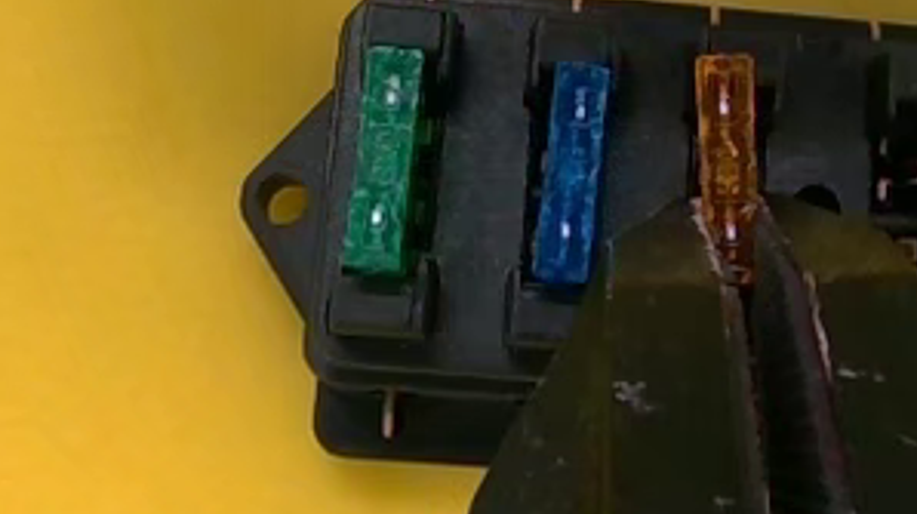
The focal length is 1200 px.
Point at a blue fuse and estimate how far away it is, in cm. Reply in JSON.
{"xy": [564, 173], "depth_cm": 11.6}
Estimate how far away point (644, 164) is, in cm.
12.1
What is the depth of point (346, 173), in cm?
11.5
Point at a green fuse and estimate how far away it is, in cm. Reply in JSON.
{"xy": [380, 186], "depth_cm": 11.3}
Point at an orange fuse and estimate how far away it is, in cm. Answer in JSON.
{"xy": [721, 103], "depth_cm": 11.0}
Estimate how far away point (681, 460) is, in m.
0.064
